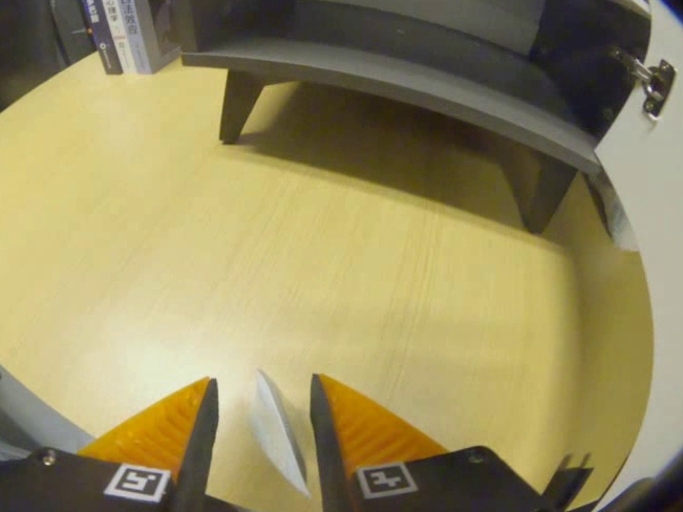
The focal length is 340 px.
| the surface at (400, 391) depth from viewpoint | 222 mm |
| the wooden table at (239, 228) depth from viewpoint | 269 mm |
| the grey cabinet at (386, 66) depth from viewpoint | 225 mm |
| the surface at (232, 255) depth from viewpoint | 255 mm |
